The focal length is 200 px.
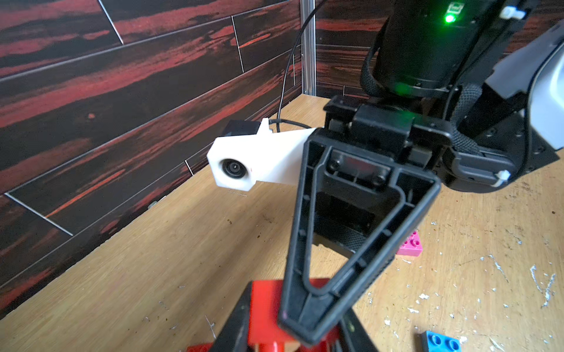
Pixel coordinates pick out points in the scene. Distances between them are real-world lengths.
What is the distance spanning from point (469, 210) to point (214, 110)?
54.4 cm

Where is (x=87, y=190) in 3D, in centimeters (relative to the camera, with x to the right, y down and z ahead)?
(-33.9, 1.9, 33.1)

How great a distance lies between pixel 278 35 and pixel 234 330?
64.0 centimetres

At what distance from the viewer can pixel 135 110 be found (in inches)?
13.63

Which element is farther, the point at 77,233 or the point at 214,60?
the point at 214,60

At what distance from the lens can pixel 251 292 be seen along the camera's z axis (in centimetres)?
8.0

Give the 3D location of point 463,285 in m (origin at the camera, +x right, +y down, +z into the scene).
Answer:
(0.235, 0.136, 0.266)

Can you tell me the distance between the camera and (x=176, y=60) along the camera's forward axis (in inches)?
14.60

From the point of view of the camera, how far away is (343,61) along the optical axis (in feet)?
2.023

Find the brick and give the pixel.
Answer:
(263, 307)

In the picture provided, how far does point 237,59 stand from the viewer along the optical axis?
473mm

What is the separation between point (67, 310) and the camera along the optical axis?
29.9 centimetres

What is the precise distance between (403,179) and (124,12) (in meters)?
0.430

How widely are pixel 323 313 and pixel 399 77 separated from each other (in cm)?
13.5

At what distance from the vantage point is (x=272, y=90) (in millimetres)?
607

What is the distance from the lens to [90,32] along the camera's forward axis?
27.7 cm

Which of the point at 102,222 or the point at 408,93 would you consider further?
the point at 102,222

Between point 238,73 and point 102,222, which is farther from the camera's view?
point 238,73
